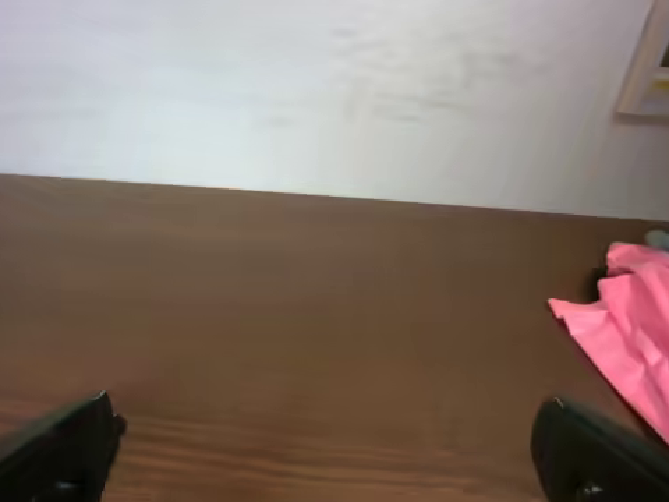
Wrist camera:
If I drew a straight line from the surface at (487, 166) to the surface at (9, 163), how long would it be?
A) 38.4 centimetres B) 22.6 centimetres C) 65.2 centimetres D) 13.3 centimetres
C
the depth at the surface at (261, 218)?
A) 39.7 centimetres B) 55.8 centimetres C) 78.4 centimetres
B
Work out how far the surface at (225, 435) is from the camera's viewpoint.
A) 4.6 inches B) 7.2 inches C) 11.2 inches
C
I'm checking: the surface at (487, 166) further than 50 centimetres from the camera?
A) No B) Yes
B
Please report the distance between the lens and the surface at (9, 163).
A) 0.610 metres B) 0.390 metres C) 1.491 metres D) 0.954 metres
A
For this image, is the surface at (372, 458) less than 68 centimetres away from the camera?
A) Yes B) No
A
